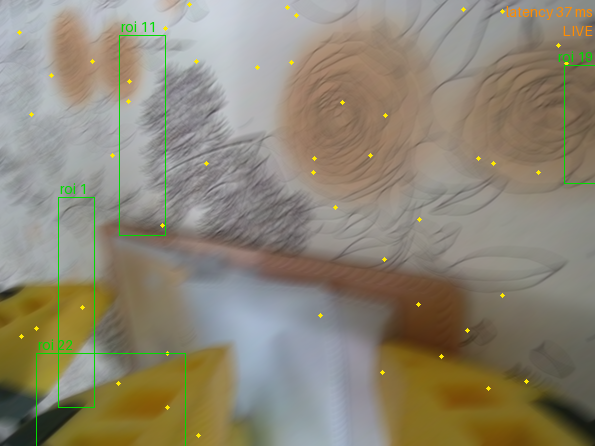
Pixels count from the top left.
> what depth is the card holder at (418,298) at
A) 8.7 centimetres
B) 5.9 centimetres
A)
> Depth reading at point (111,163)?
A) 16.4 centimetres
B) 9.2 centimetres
A)
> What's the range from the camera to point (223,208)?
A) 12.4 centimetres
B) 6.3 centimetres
A)
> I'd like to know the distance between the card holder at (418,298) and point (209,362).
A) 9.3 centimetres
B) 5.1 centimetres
B)
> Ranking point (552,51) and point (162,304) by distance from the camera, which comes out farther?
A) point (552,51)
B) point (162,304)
B)
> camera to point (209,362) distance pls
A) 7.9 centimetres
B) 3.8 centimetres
A)
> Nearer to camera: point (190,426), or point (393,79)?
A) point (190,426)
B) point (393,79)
A)
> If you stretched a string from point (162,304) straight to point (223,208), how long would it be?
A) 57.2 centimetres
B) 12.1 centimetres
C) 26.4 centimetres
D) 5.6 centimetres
D)
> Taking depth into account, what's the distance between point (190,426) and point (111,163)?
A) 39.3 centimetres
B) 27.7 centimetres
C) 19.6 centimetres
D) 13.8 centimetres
D)
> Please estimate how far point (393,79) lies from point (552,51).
3.0 centimetres
